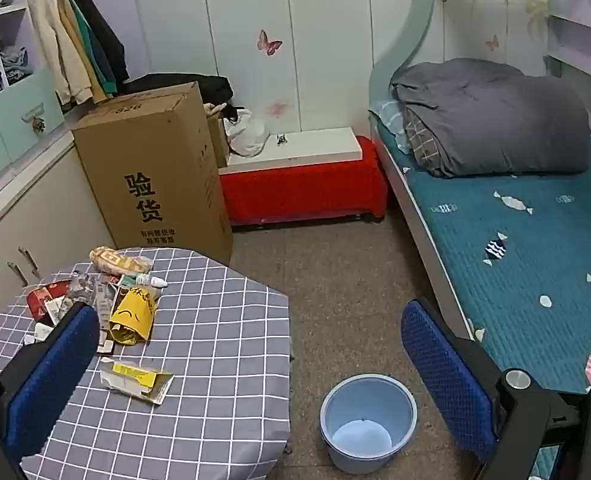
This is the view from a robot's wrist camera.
Point (x=255, y=278) sits 1.66 meters from the camera.
Out of point (x=531, y=158) and point (x=391, y=261), the one further from the camera is point (x=391, y=261).
The picture puts point (x=127, y=251) at a depth of 0.74 meters.
